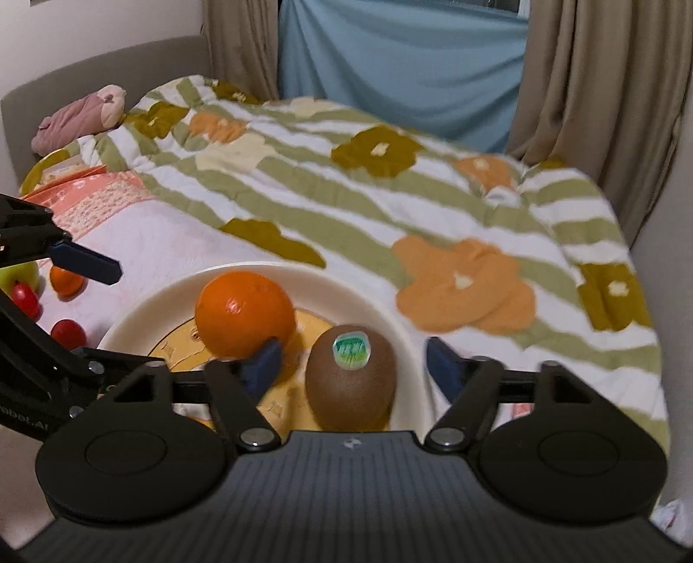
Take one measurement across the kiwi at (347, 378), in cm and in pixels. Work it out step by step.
True span ≈ 4.8 cm
Endpoints: (305, 378), (397, 378)
Span in the image = 397 − 305 = 92 px
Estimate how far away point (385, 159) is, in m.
0.794
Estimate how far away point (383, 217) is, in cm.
66.2
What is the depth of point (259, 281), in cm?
18.2
